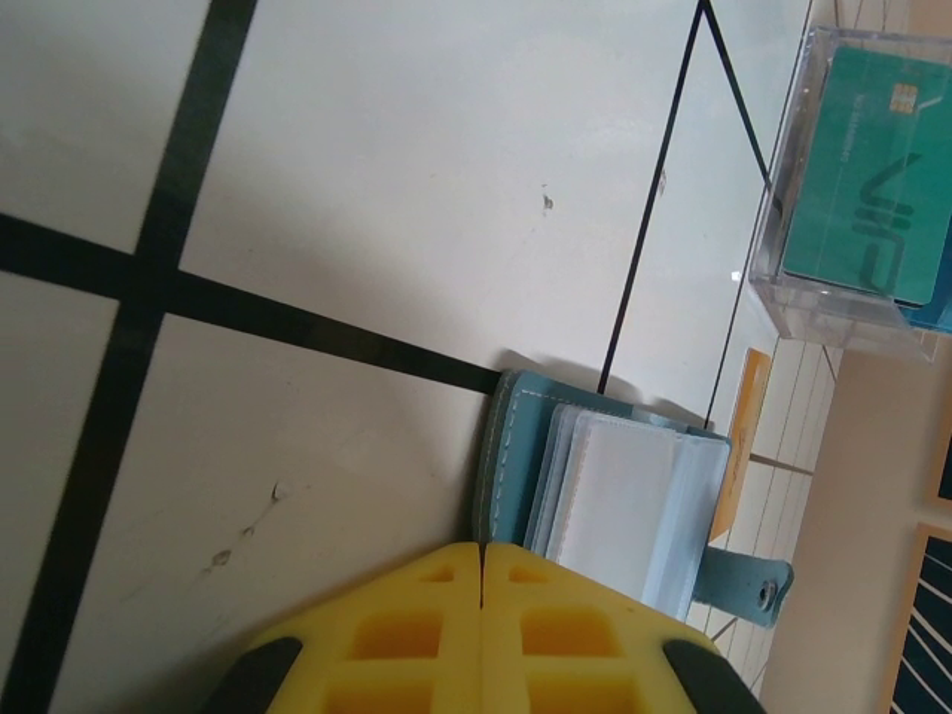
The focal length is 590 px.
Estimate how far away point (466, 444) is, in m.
0.09
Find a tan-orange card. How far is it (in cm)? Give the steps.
Position in the image: (759, 363)
Edges: (720, 535), (760, 353)
Size in the image = sqrt((760 - 720)**2 + (535 - 353)**2) = 186 px
Physical size ~ 8.5 cm
Distance = focal length * physical size / size in the image = 590 * 8.5 / 186 = 27.0 cm
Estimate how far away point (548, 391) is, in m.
0.10
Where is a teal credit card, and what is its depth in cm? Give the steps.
Position in the image: (873, 204)
Edges: (854, 287), (911, 60)
Size in the image = sqrt((911 - 854)**2 + (287 - 60)**2) = 234 px
Physical size ~ 8.9 cm
Distance = focal length * physical size / size in the image = 590 * 8.9 / 234 = 22.4 cm
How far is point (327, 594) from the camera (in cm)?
7.5
